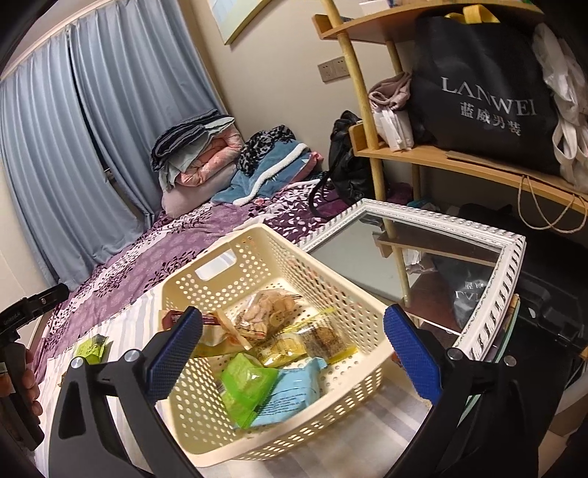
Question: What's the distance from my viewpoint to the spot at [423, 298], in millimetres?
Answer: Approx. 271 mm

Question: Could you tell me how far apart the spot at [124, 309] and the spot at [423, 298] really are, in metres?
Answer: Approx. 0.912 m

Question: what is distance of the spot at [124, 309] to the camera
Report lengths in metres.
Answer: Approx. 0.644 m

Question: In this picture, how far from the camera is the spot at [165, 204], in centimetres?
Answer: Approx. 126.8 cm

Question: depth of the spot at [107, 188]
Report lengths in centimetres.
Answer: Approx. 107.8 cm

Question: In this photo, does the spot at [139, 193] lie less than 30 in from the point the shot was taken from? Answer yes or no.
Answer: No

